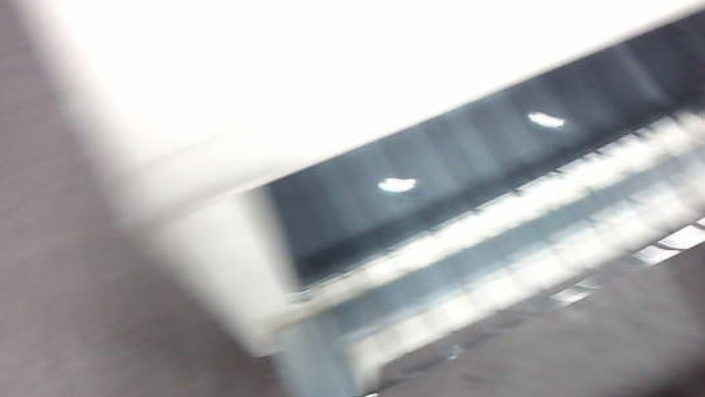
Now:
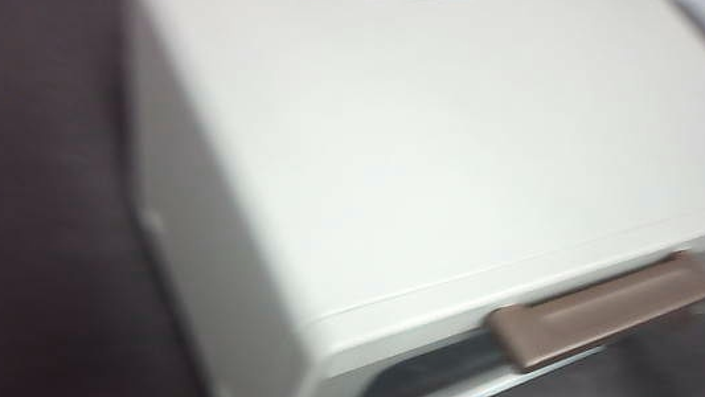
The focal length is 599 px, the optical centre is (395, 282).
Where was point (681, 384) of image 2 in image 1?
out of view
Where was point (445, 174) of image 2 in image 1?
out of view
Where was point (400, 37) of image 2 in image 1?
out of view
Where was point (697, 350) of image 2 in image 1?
out of view
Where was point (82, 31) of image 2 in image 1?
out of view
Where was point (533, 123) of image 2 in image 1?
out of view
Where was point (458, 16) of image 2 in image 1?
out of view
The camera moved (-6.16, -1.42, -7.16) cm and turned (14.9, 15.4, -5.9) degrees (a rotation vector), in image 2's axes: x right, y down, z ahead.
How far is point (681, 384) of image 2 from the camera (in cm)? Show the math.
Match in image 1: out of view, so can't triangulate
Depth ≈ 53.1 cm
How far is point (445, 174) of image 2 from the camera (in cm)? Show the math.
Match in image 1: out of view, so can't triangulate
Depth ≈ 25.2 cm
